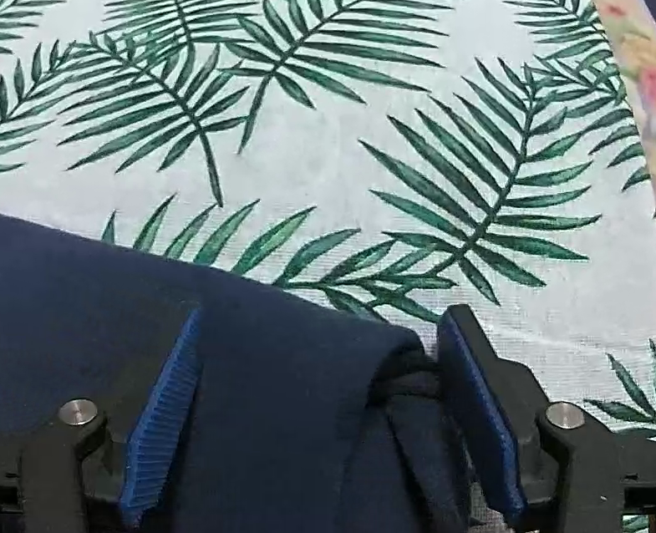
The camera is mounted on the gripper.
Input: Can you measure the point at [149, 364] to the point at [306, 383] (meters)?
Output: roughly 0.034 m
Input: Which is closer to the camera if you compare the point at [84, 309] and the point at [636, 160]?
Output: It's the point at [84, 309].
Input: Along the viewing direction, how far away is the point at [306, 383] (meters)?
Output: Approximately 0.111 m.
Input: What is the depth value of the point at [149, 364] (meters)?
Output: Looks like 0.094 m.
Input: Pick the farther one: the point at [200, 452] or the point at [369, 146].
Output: Farther: the point at [369, 146]
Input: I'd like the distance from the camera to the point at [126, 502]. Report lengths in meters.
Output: About 0.067 m.
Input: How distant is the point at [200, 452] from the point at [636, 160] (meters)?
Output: Around 0.170 m, point to point.
